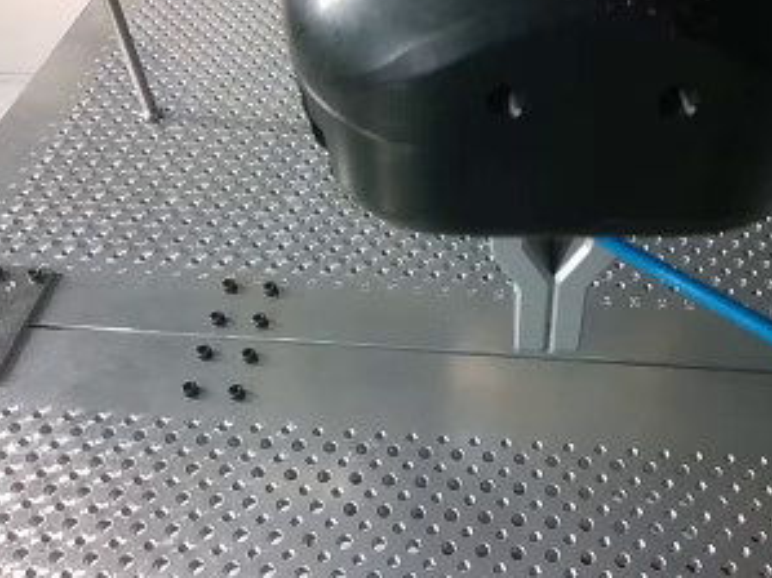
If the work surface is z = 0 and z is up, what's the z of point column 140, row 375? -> 0 mm
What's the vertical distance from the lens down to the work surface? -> 439 mm
